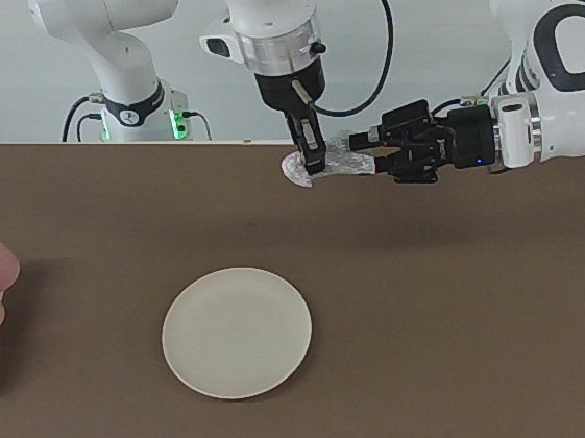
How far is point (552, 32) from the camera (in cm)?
74.1
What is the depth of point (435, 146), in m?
0.792
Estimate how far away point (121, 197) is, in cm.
115.8
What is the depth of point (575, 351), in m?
0.988
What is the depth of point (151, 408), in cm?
92.6
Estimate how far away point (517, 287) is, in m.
1.062
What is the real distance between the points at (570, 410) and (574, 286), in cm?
22.1
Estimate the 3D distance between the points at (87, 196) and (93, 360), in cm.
33.9
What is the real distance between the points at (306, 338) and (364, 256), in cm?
20.0
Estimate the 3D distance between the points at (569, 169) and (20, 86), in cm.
153.9
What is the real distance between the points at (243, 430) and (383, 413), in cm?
20.1
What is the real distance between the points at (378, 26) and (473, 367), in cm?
113.4
